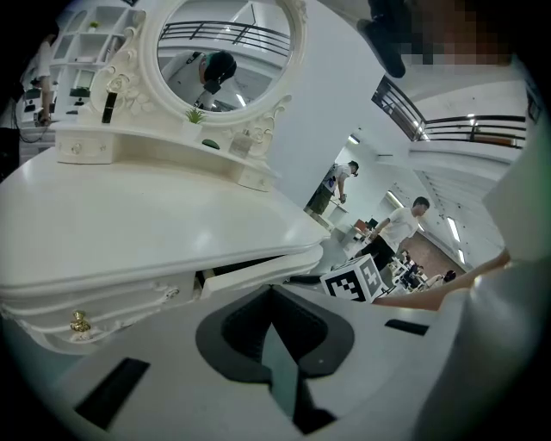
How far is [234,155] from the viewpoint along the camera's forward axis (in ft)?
1.334

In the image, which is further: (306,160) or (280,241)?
(306,160)

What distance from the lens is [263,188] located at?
51.6 cm

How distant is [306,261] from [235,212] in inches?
8.46

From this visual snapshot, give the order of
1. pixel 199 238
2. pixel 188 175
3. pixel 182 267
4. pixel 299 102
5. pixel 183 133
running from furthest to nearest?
pixel 299 102
pixel 188 175
pixel 183 133
pixel 199 238
pixel 182 267

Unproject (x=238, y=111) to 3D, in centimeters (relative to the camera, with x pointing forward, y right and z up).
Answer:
(36.9, -12.6, 38.2)

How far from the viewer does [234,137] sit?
388 mm

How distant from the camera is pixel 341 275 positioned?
0.181 m

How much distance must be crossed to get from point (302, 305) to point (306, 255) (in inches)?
11.38

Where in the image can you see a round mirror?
(225, 56)

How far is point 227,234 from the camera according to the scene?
0.216 m

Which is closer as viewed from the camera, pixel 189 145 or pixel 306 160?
pixel 189 145

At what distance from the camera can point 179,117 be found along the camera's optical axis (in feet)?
0.841

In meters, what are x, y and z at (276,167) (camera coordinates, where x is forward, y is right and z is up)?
(0.703, 0.016, 0.298)

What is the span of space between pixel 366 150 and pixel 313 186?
3.374 m

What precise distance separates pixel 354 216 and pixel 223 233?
4.177 m

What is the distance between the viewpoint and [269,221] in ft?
1.087

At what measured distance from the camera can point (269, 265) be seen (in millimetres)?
256
